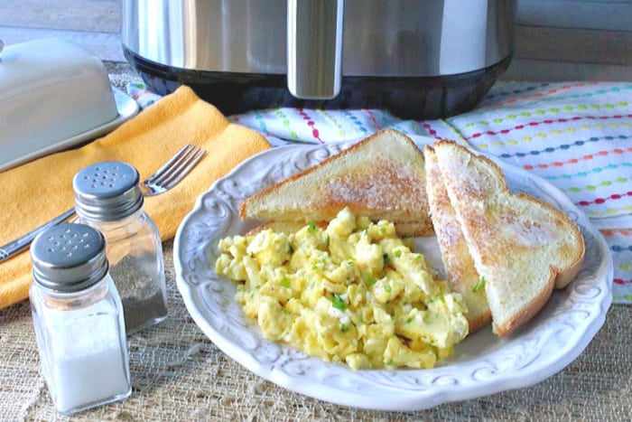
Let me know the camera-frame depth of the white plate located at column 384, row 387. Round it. 0.62 metres
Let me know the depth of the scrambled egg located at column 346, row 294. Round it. 0.65 metres
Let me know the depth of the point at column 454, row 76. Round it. 0.89 metres
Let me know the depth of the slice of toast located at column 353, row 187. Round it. 0.78 metres
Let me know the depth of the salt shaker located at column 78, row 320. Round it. 0.63 metres
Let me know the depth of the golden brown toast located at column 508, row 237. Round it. 0.72 metres
